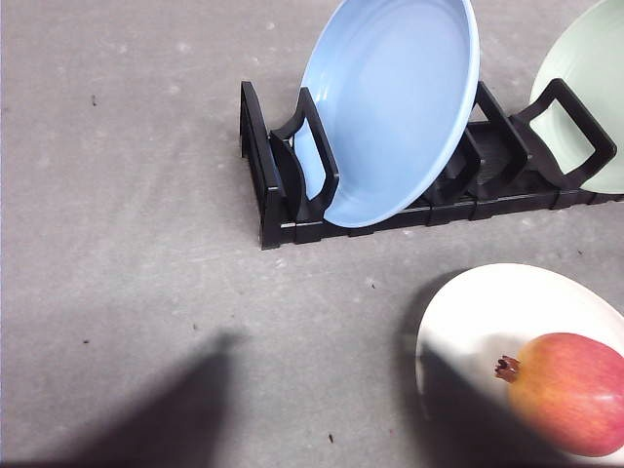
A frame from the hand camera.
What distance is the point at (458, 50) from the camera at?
29.1 centimetres.
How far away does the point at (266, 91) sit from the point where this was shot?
49.1 centimetres.
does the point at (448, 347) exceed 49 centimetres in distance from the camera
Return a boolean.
False
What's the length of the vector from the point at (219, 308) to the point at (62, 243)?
13.4 centimetres.
